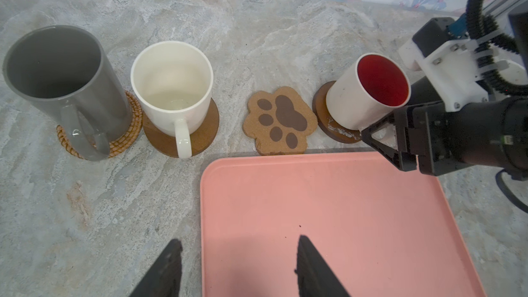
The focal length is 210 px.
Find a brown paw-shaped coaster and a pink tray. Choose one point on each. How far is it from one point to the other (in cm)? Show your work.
Brown paw-shaped coaster: at (282, 119), depth ≈ 33.8 cm
Pink tray: at (373, 214), depth ≈ 30.8 cm
Difference in the image plane ≈ 17.8 cm
Depth difference = 33.8 - 30.8 = 3.0 cm
Total distance = sqrt(difference in the image plane^2 + depth difference^2) = sqrt(17.8^2 + 3.0^2) = 18.1 cm
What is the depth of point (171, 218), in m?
0.27
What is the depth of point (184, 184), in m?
0.28
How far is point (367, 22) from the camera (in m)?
0.47
